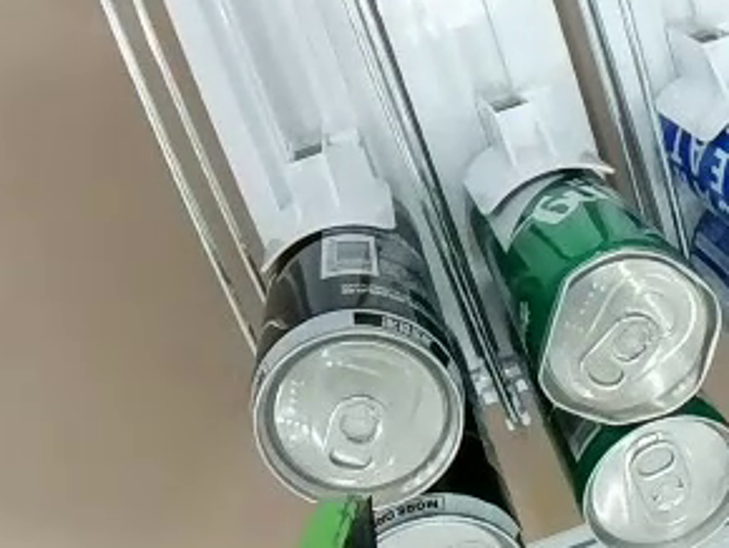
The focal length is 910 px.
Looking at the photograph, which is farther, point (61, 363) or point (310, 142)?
point (61, 363)

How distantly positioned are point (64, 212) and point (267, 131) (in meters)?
0.09

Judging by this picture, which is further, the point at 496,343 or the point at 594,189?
the point at 496,343

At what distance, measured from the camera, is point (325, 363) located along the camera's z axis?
22.7 cm

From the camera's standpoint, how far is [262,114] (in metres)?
0.34

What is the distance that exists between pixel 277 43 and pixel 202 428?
17.1 cm

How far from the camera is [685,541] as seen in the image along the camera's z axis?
0.26 meters

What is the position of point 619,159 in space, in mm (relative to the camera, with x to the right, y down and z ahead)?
(102, -46, 355)

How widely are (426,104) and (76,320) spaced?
0.17 metres

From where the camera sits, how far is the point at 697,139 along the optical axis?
299 mm

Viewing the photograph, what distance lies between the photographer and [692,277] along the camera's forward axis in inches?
8.84

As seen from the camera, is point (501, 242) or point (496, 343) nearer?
point (501, 242)

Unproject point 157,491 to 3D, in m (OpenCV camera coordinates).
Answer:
(-0.097, 0.100, 0.409)

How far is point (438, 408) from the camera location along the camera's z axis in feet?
0.75

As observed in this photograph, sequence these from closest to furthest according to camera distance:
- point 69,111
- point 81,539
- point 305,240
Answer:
point 305,240, point 69,111, point 81,539

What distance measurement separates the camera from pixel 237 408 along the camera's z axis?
395 mm

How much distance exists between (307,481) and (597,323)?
8.6 centimetres

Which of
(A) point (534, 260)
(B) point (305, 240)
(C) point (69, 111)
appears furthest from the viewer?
(C) point (69, 111)

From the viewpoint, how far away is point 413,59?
0.34 metres

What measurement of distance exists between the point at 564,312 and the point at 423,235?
5.32 inches

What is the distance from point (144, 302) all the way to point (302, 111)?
0.348ft

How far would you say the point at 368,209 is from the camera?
0.30 meters

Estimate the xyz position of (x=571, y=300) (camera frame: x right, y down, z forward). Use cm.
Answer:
(5.3, 0.7, 22.9)
